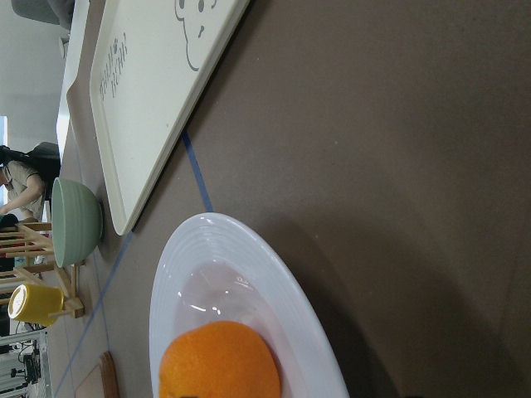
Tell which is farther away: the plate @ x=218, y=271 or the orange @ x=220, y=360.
The more distant is the plate.
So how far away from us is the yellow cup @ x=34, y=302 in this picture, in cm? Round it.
Estimated at 69 centimeters.
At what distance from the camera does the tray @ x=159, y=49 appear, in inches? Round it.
Its depth is about 14 inches.
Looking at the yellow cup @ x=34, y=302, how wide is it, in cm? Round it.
7 centimeters
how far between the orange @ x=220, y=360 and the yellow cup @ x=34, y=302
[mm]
637 millimeters or so.
